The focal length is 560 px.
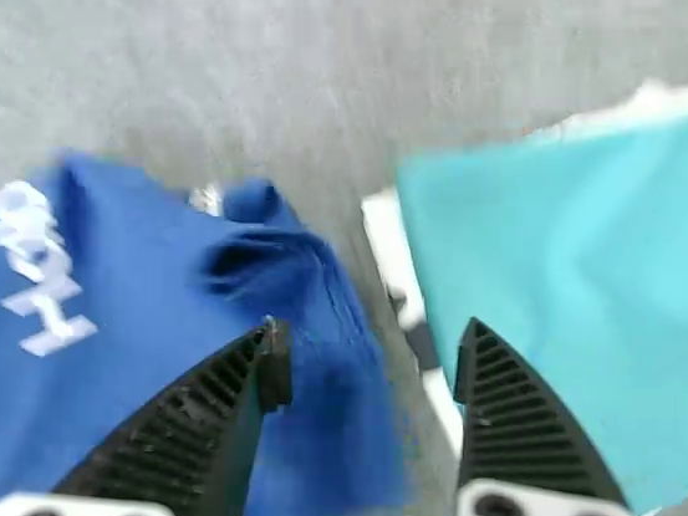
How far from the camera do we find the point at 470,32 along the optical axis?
255 millimetres

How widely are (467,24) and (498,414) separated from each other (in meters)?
0.21

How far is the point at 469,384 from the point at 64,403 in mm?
127

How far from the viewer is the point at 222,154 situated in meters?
0.22

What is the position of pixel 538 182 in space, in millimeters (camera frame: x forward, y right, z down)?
(221, 74, -29)

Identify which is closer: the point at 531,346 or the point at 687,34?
the point at 531,346

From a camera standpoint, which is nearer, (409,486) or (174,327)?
(174,327)

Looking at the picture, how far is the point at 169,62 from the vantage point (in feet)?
0.71

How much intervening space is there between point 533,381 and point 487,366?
10 millimetres

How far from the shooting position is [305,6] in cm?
23.4

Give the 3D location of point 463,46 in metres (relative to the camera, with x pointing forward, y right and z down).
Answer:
(0.254, 0.053, -0.094)

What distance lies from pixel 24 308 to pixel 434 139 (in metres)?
0.17

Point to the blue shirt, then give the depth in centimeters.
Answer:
(113, 359), 17.4 centimeters

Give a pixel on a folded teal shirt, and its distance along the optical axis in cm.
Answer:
[572,308], 21.5 cm

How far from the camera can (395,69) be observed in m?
0.24

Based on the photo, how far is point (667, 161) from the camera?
0.23 metres

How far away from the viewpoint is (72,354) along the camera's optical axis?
0.17 meters

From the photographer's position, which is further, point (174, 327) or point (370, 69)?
point (370, 69)

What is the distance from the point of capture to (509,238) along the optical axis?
21.6 cm
